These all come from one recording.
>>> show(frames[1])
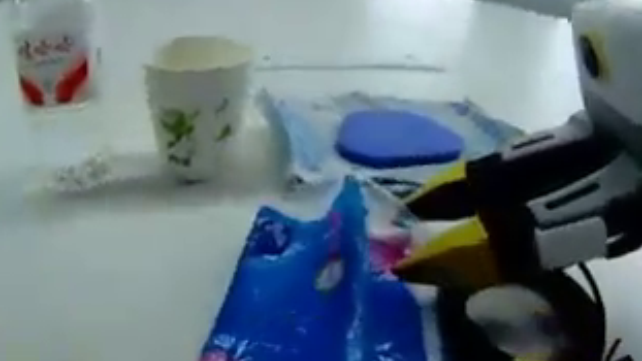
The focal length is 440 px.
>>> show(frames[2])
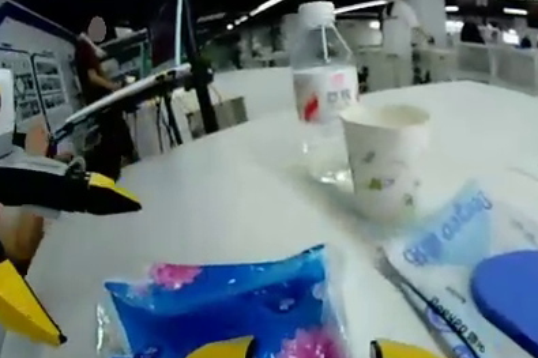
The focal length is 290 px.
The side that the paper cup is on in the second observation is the right.
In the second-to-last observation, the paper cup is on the left.
